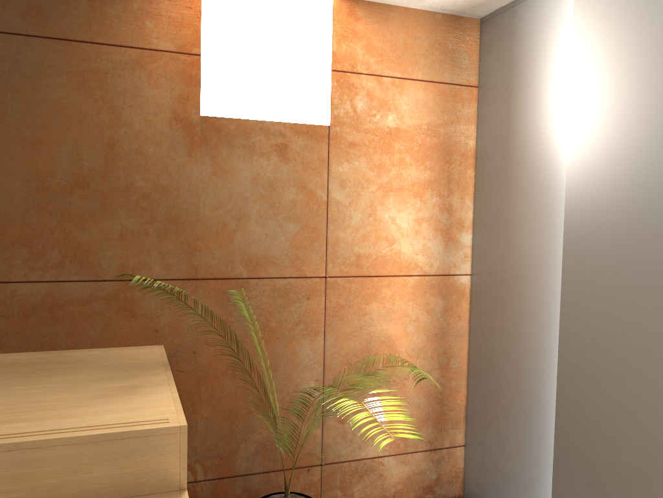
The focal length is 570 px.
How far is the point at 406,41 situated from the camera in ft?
9.22

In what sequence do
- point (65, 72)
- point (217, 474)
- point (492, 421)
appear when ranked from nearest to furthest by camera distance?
point (65, 72)
point (217, 474)
point (492, 421)

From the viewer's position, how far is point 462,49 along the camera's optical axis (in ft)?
9.57

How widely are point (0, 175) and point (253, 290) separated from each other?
112cm

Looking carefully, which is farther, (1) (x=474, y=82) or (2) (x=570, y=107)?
(1) (x=474, y=82)

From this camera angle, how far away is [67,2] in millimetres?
2296

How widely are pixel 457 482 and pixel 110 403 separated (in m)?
2.05

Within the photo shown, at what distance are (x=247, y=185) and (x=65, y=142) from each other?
2.50 ft

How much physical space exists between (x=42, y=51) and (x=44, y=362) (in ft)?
3.99

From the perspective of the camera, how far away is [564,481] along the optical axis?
2197 millimetres

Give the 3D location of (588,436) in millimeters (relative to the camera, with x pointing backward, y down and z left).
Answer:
(-2105, 685, -943)

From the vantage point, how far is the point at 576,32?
213cm

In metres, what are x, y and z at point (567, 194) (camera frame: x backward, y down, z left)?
(-2.18, -0.20, -0.89)

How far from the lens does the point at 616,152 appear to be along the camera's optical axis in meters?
2.00

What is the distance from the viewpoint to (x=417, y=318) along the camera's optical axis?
2.93m

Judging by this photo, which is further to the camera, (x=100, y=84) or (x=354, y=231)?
(x=354, y=231)

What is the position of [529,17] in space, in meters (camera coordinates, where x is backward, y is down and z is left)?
(-2.58, -1.04, -0.89)

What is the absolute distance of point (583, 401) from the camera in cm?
212

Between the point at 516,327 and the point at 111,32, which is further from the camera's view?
the point at 516,327

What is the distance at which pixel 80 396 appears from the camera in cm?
178

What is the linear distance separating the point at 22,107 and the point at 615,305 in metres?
2.35

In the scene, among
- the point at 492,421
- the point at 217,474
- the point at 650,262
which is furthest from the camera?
the point at 492,421

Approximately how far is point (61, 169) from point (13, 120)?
25cm
